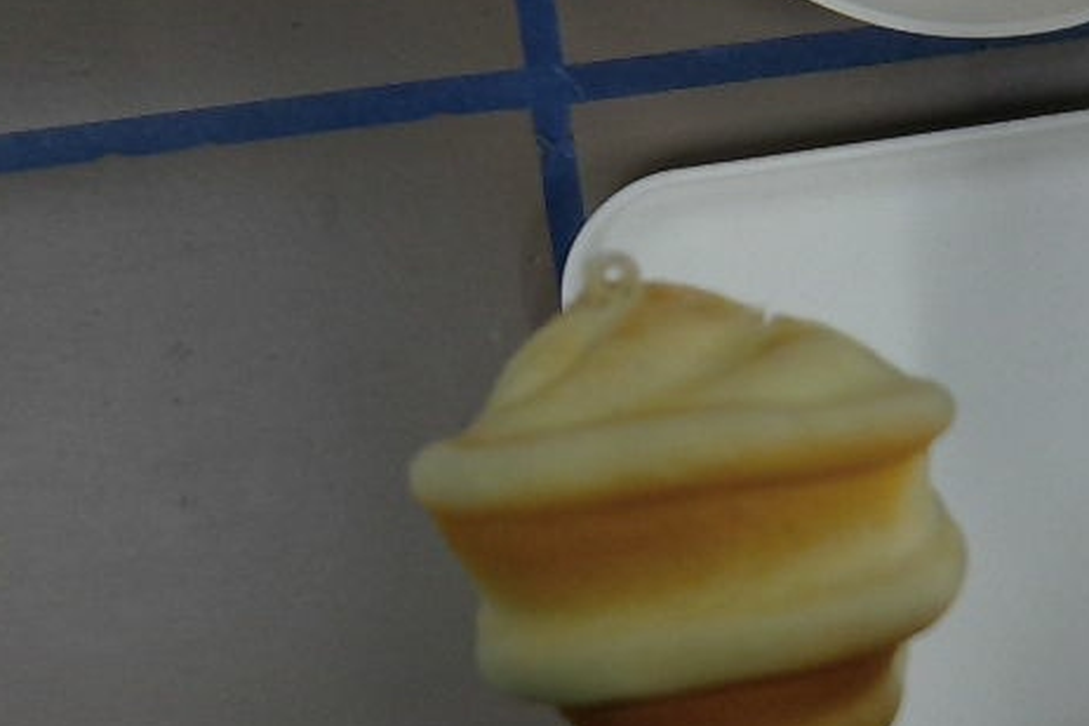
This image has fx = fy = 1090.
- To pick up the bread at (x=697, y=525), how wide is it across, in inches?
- 2.1 in
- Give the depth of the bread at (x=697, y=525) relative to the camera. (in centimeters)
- 10.2 cm
